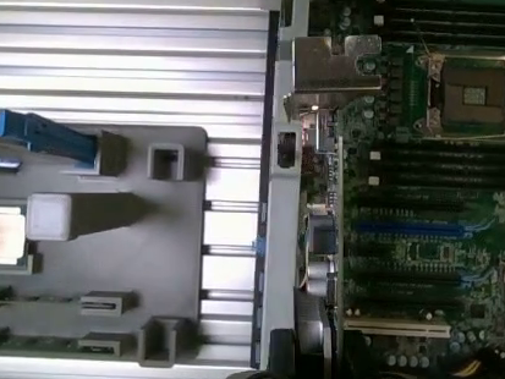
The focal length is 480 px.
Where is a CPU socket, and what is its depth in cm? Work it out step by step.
Pixel: (477, 93)
Edge pixels: (474, 134), (476, 55)
Span in the image = √((476 − 474)² + (134 − 55)²) = 79 px
True span ≈ 6.9 cm
Distance from the camera = focal length × true span / span in the image = 480 × 6.9 / 79 = 41.9 cm
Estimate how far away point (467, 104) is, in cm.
41.2
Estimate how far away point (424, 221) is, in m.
0.407
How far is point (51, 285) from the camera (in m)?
0.424
